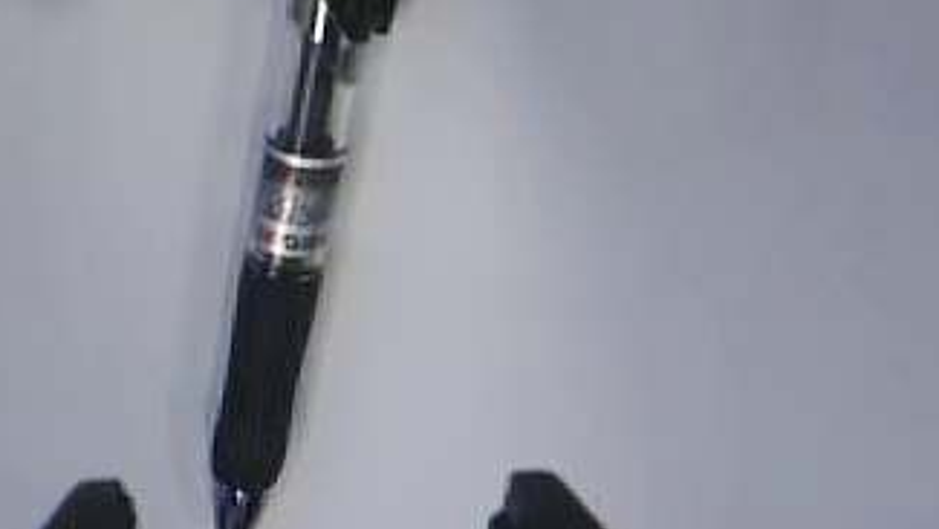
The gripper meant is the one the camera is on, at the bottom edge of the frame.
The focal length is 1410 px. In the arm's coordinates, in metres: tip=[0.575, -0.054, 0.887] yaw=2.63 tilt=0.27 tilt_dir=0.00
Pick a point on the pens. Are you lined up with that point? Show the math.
Pens: at (310, 134)
Where the gripper would land: (440, 83)
Gap right in the picture ≈ -0.016 m
Gap up in the picture ≈ -0.004 m
Picture right, in the arm's axes = (cos(yaw), sin(yaw)) = (cos(2.63), sin(2.63)) = (-0.872, 0.490)
Picture up, in the arm's axes = (-sin(yaw), cos(yaw)) = (-0.490, -0.872)
Move = gap right * picture right + gap up * picture up = -0.016 * (-0.872, 0.490) + (-0.004) * (-0.490, -0.872) = (0.016, -0.004) m
Goal = tip + move = (0.575, -0.054) + (0.016, -0.004) = (0.591, -0.058) m
Distance to move = sqrt(0.016^2 + (-0.004)^2) = 0.016 m
Lined up (within 0.02 m)? 0.016 < 0.02, so yes
